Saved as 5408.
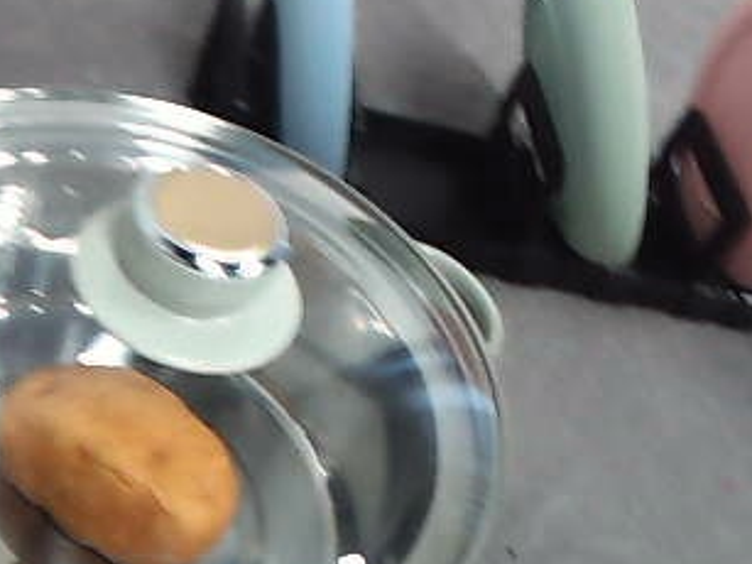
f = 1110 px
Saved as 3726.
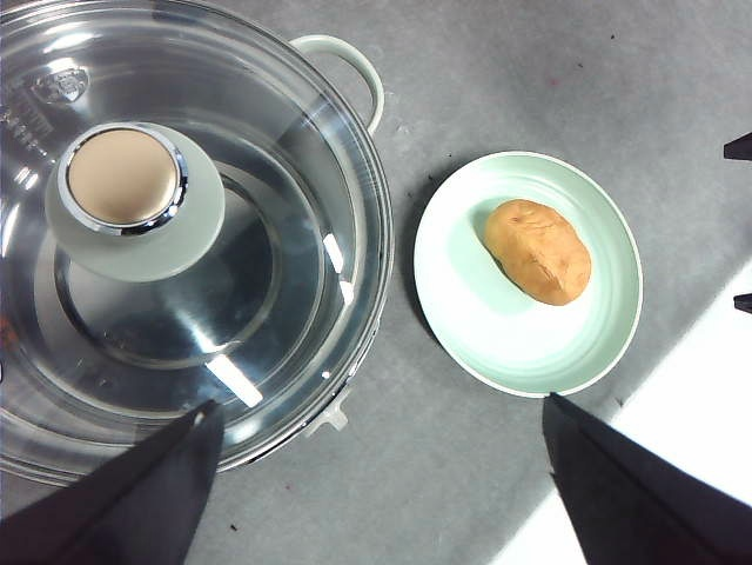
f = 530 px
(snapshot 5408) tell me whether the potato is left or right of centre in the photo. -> left
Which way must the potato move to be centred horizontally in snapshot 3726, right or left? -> left
